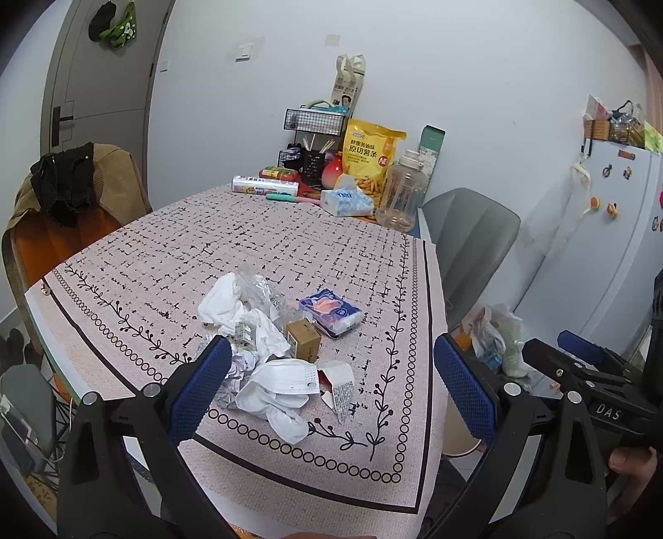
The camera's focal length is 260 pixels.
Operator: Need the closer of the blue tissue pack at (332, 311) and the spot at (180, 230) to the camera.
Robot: the blue tissue pack at (332, 311)
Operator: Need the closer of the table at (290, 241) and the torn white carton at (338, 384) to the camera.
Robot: the torn white carton
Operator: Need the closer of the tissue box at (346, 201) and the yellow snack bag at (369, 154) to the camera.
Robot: the tissue box
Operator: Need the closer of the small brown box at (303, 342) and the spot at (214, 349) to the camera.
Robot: the spot at (214, 349)
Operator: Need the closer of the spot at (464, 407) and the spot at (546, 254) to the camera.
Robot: the spot at (464, 407)
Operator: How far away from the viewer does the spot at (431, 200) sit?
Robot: around 104.1 cm
